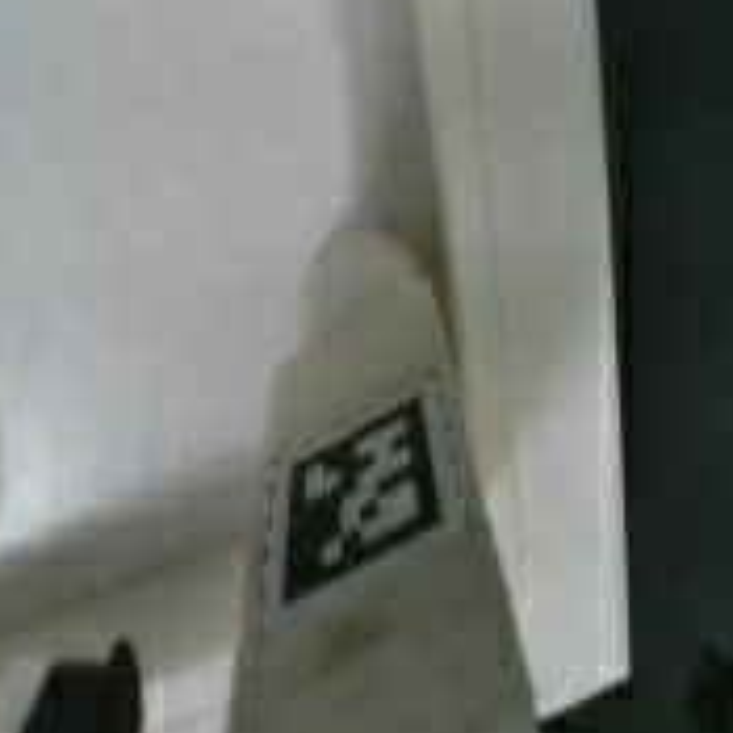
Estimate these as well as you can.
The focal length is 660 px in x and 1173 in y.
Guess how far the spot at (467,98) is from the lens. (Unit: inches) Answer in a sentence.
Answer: In camera coordinates, the spot at (467,98) has a depth of 4.3in.
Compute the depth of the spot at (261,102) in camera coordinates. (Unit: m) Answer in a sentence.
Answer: The spot at (261,102) lies at roughly 0.131m from the camera.
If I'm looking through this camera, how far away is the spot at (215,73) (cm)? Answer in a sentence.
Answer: In this image, the depth of the spot at (215,73) is roughly 12.9cm.
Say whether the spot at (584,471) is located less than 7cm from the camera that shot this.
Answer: no
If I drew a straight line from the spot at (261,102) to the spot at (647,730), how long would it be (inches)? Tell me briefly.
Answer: Straight-line distance, the spot at (261,102) to the spot at (647,730): 5.3in.
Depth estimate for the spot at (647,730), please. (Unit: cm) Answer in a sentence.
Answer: In camera coordinates, the spot at (647,730) has a depth of 17.7cm.
